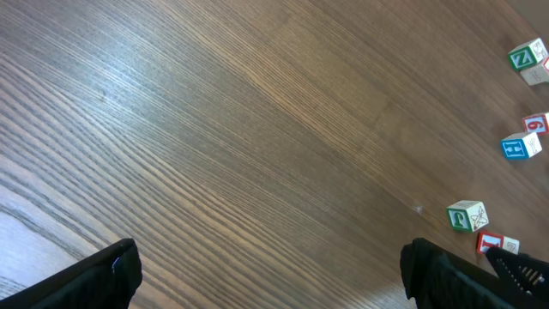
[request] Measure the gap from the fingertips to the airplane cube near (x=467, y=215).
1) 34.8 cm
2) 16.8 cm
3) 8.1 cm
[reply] 1
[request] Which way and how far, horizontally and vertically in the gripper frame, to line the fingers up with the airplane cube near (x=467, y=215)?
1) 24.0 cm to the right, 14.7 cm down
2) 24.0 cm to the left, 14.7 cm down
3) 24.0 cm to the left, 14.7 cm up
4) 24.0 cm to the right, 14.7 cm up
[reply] 1
